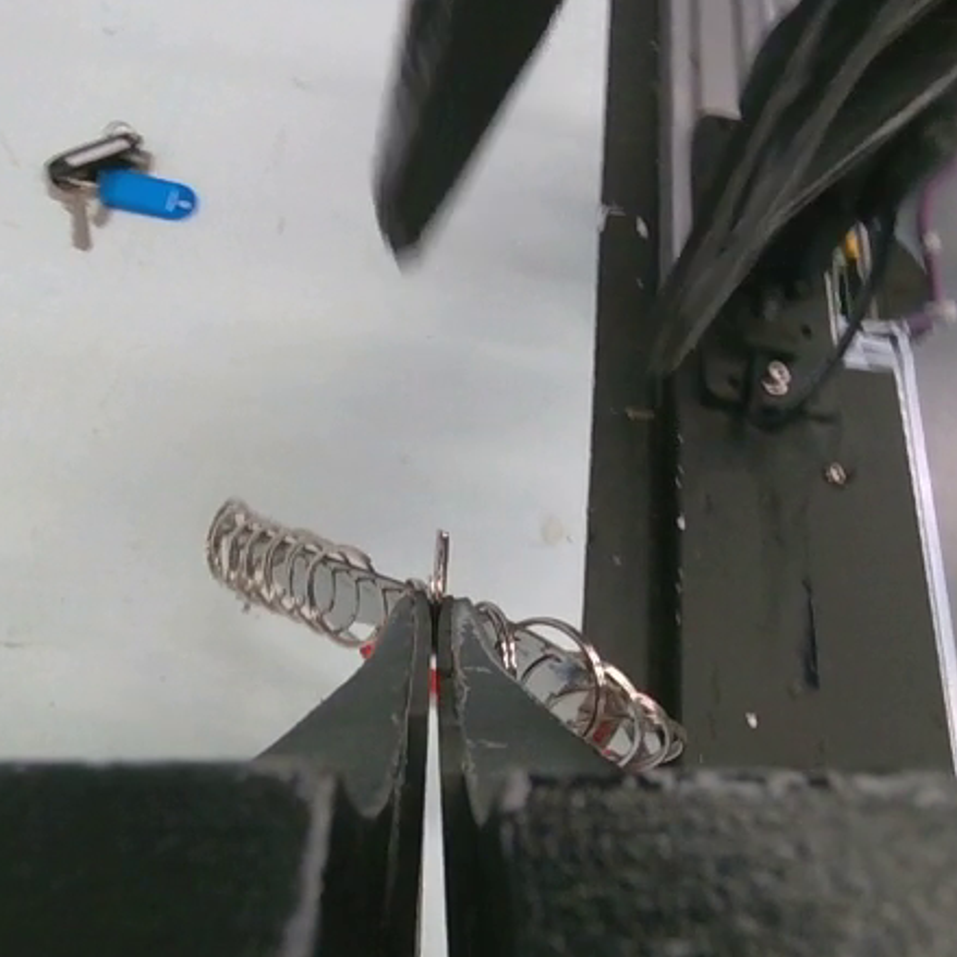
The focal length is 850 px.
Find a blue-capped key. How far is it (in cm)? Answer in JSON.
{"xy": [134, 192], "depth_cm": 41.7}
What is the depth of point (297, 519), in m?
0.359
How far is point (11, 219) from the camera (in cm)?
40.6
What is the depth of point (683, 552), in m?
0.377
